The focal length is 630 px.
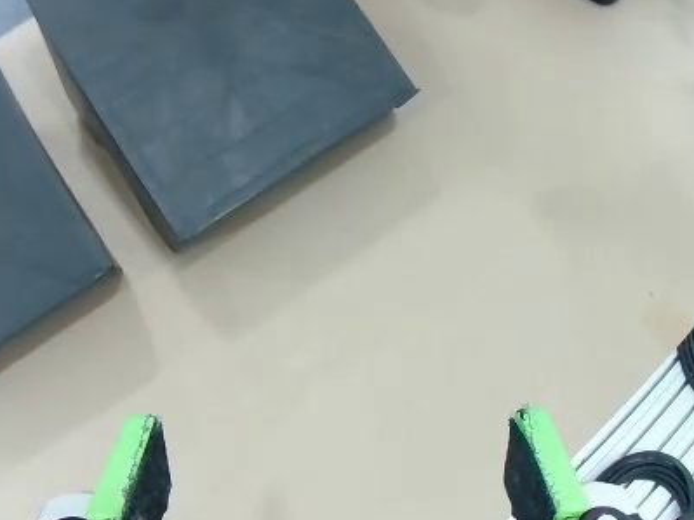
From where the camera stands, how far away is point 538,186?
1.740 ft

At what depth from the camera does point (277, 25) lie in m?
0.446

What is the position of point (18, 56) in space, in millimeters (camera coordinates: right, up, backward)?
(-299, 186, -499)

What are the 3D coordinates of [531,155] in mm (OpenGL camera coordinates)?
(164, 92, -538)

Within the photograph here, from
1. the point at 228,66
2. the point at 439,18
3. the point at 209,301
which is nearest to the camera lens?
the point at 228,66

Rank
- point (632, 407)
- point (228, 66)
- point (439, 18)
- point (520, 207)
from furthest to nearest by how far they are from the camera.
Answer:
point (632, 407), point (439, 18), point (520, 207), point (228, 66)

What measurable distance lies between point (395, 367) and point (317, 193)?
15.1cm

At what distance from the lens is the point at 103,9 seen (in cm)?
40.8

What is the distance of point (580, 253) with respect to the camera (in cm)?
51.8

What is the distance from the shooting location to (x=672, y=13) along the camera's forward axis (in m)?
0.621

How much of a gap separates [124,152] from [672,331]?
1.563 ft

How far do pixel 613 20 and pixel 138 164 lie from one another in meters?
0.508

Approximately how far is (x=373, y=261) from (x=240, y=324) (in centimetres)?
11.4

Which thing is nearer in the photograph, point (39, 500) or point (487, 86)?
point (39, 500)

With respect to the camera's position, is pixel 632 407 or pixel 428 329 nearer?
pixel 428 329

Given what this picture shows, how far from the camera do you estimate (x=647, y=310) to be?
51.2cm

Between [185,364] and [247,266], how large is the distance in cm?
8.8

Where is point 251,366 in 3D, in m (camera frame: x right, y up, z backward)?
(-0.070, -0.079, -0.458)

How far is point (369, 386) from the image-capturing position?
0.464 m

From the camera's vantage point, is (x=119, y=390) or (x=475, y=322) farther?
(x=475, y=322)

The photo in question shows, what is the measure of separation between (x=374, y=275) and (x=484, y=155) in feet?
0.484

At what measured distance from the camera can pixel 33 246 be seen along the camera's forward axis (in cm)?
38.9

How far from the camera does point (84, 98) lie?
413 millimetres
